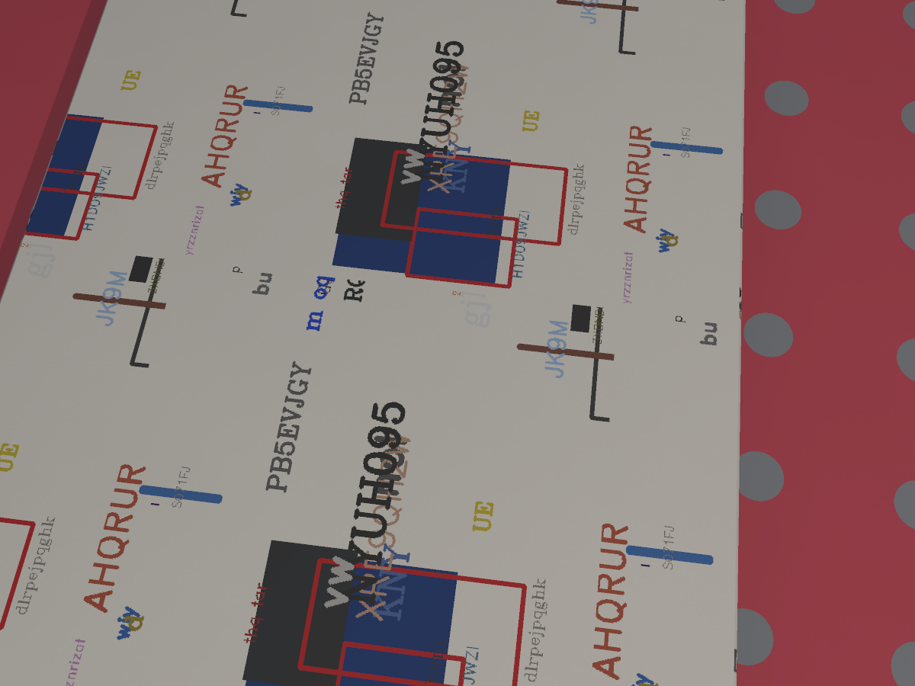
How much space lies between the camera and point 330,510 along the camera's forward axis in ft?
0.89

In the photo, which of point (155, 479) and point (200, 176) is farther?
point (200, 176)

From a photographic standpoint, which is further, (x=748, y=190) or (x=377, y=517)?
(x=748, y=190)

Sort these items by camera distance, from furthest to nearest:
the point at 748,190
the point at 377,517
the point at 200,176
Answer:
the point at 748,190 > the point at 200,176 > the point at 377,517

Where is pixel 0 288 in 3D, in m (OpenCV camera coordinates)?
(-0.157, -0.019, 0.366)

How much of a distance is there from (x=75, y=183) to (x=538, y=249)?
0.453 ft

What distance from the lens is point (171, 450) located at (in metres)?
0.28

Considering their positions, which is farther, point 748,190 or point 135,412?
point 748,190

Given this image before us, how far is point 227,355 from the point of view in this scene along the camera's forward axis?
0.953ft

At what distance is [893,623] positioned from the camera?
31.6cm

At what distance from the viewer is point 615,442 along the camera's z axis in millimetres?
279

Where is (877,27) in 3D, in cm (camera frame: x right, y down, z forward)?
(16.4, -12.3, 41.6)

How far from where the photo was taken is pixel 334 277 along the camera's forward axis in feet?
0.99

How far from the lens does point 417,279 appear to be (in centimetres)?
30.1

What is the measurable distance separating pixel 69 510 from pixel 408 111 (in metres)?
0.15

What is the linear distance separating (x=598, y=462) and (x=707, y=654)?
0.177 feet

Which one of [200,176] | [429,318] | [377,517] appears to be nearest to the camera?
[377,517]

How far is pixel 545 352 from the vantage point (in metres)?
0.29

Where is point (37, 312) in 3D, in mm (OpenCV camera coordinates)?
(-117, -8, 296)

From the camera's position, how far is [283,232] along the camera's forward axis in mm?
308

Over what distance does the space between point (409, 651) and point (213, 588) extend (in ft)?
0.17

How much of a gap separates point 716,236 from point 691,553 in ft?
0.31
